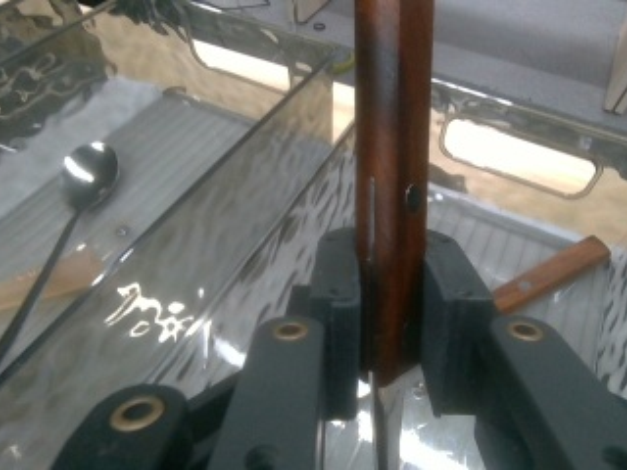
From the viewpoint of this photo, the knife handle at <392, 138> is 76mm away.
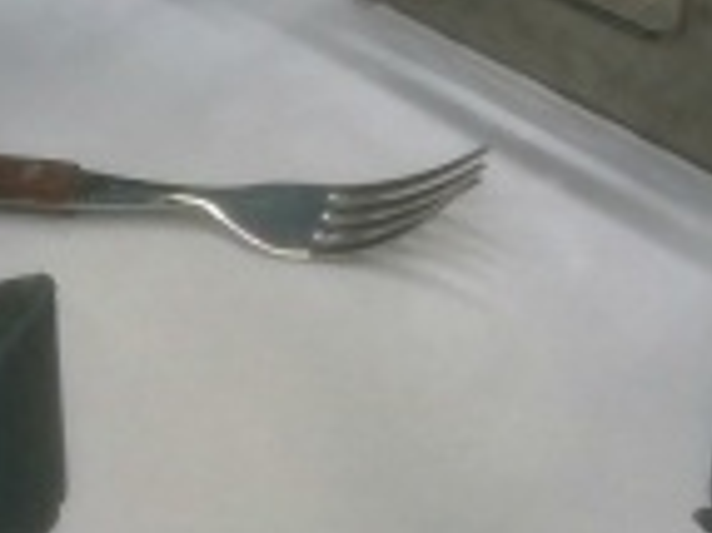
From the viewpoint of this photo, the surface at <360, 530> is 204mm away.
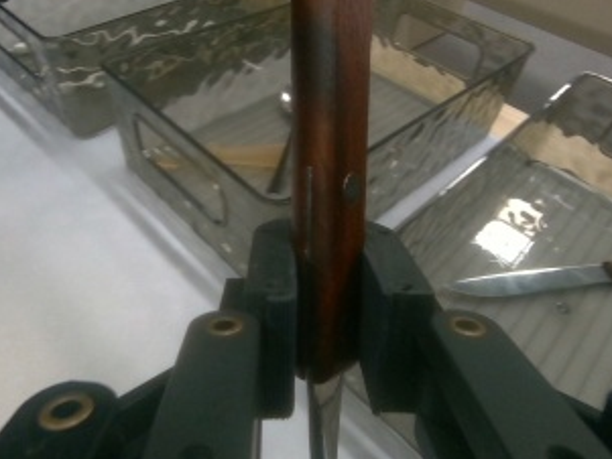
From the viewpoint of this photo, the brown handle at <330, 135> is 72mm away.
